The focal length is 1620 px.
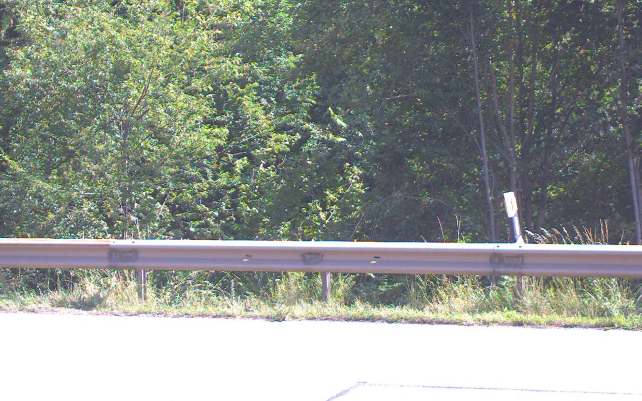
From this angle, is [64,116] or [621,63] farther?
[64,116]

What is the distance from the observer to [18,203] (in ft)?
76.2

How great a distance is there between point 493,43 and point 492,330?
6393 mm

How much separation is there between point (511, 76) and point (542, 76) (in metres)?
2.42

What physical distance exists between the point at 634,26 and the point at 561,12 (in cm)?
196

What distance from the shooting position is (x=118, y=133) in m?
26.8

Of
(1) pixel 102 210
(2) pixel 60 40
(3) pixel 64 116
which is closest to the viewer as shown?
(2) pixel 60 40

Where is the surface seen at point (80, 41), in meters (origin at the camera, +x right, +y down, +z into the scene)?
(-3.63, -2.39, 24.44)

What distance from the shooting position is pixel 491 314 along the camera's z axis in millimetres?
15485

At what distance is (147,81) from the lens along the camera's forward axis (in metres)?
25.1

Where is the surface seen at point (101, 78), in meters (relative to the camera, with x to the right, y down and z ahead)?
(-3.38, -1.87, 24.86)

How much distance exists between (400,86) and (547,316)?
6933 mm

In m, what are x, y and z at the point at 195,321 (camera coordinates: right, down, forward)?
(-1.21, 1.16, 15.57)

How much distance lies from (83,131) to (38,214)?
5.97ft

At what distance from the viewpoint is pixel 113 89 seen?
24685mm

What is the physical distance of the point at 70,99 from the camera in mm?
25444

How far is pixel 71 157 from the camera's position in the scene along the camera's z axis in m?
25.7

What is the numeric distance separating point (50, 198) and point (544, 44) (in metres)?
7.65

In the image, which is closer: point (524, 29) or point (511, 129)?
point (524, 29)

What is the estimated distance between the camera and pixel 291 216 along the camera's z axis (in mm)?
24920

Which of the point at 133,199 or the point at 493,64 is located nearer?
the point at 493,64

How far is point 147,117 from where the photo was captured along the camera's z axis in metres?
24.9

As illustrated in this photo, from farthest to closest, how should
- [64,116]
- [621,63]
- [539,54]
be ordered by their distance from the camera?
[64,116], [539,54], [621,63]
